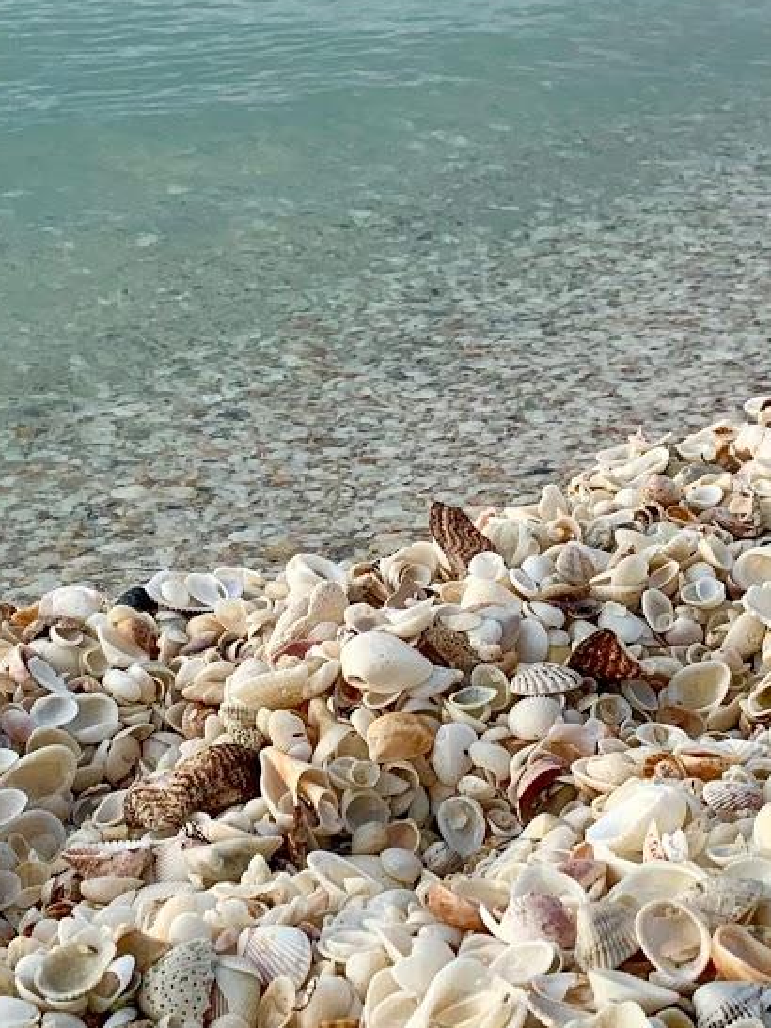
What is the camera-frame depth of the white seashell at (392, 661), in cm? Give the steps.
Edge pixels: (340, 665), (431, 666)
Actual size across the line of sight ~ 3.2 cm
Size in the image = sqrt((431 - 340)**2 + (666 - 665)**2) = 91 px
Focal length ~ 2180 px
Depth = focal length * actual size / size in the image = 2180 * 3.2 / 91 = 76.7 cm
